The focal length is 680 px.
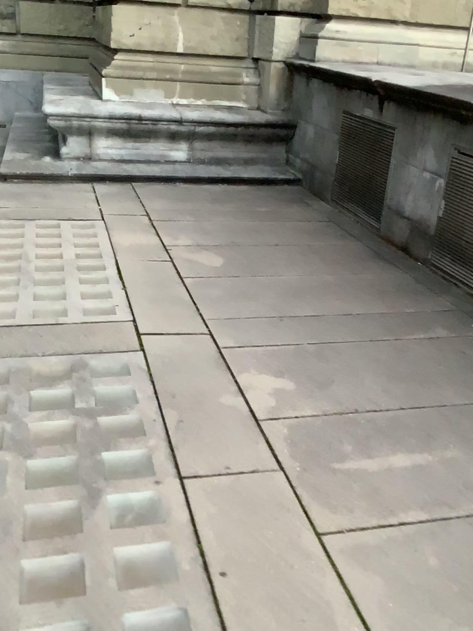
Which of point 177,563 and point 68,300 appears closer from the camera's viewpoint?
point 177,563

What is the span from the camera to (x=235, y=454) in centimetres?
264

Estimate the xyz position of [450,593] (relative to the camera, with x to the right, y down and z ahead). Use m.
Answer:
(0.64, 0.83, 2.01)

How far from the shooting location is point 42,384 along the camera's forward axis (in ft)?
10.1

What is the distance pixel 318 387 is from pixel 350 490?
796 millimetres

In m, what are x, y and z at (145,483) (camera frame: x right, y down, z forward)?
(-0.33, 0.60, 2.43)

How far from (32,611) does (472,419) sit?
2014mm

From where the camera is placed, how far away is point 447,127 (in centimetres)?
479

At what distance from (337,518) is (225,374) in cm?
112

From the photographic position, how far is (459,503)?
2.43 metres

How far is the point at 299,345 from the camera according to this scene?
12.0 ft

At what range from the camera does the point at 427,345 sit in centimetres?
375

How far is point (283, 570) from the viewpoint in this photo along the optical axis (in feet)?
6.77

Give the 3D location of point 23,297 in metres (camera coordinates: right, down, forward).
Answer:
(-1.25, -0.10, 4.03)

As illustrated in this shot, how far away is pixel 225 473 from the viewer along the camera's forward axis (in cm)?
252

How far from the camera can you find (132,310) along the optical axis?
3945mm

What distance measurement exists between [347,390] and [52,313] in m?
1.72

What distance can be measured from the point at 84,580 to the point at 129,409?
1.00 meters

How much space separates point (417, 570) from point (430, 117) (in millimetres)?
3727
